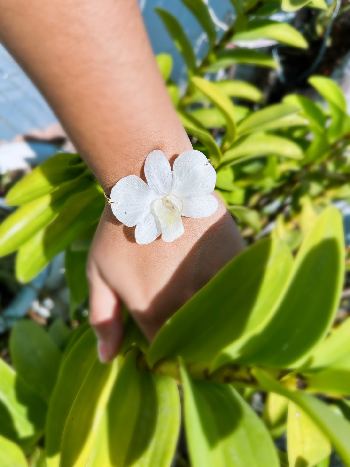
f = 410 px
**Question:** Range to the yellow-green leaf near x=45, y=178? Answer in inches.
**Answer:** The distance between the lens and the yellow-green leaf near x=45, y=178 is 11.4 in.

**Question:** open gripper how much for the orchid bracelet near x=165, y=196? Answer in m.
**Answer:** The orchid bracelet near x=165, y=196 is approximately 0.064 m in width.

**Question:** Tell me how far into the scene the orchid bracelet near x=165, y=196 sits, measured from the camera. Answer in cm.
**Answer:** The orchid bracelet near x=165, y=196 has a depth from the camera of 25.6 cm.

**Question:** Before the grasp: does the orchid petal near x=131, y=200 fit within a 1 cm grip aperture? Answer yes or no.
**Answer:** no

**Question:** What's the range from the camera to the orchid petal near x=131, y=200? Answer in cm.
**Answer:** From the lens, the orchid petal near x=131, y=200 is about 24.5 cm away.

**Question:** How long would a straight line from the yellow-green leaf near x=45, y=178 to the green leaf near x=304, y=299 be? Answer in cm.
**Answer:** distance from the yellow-green leaf near x=45, y=178 to the green leaf near x=304, y=299 is roughly 18.8 cm

